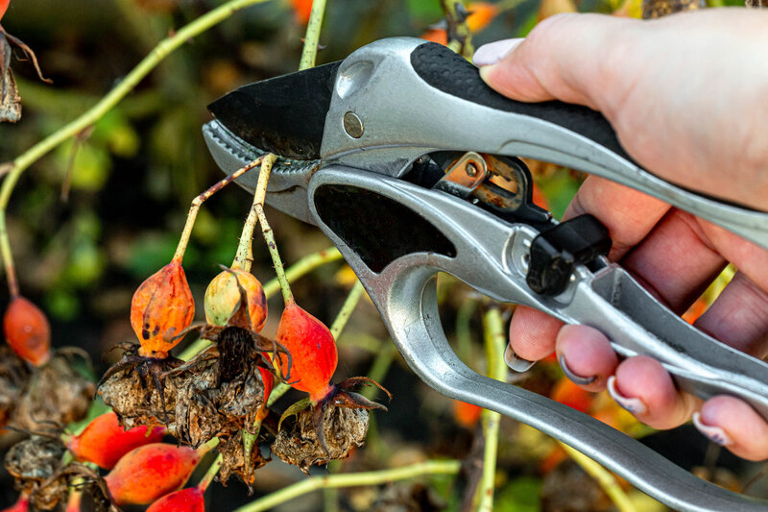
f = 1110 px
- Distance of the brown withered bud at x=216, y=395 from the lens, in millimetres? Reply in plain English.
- That's 269 millimeters.
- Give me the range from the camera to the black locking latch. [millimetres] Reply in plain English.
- Its depth is about 268 millimeters.
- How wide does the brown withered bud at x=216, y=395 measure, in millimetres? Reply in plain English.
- My estimate is 22 millimeters.
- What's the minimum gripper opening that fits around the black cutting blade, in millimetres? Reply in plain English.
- It measures about 23 millimeters.
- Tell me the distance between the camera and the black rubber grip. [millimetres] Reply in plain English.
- Depth: 272 millimeters.
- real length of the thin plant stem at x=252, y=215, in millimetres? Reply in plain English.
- About 30 millimeters.
